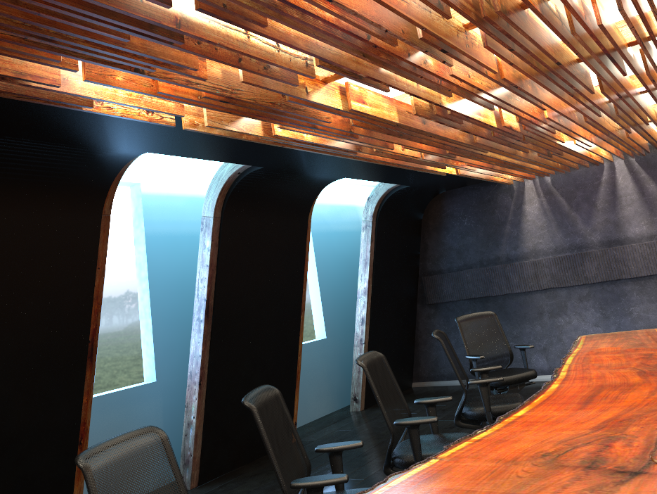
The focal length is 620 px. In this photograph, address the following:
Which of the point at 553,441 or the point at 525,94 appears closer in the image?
the point at 553,441

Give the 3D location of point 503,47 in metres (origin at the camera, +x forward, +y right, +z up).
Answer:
(3.59, 1.06, 1.20)

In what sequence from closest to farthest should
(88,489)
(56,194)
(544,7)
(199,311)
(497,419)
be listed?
(88,489) → (544,7) → (497,419) → (56,194) → (199,311)

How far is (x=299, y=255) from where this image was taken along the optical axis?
25.5 feet

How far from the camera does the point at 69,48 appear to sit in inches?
104

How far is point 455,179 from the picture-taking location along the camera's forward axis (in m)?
8.99

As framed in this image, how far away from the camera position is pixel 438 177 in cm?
858

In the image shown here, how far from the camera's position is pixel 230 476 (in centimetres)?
698

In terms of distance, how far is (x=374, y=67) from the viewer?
3.65m

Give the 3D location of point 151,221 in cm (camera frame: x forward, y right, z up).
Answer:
(732, -209, 30)

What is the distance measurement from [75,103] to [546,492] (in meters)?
2.95

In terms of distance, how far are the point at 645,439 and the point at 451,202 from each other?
291 inches

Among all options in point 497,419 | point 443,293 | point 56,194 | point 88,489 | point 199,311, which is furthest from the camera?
point 443,293

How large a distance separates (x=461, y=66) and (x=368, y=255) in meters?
5.49

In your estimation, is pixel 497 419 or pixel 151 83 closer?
pixel 151 83

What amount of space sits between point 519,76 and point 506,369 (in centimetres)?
402

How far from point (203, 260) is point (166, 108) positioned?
3.04 metres

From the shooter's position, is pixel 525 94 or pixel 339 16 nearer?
pixel 339 16

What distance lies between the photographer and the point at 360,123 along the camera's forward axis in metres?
4.70

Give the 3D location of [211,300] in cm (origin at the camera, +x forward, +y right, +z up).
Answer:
(662, -122, -54)

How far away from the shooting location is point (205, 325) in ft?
21.6

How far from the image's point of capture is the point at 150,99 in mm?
3612

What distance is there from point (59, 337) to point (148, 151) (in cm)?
167
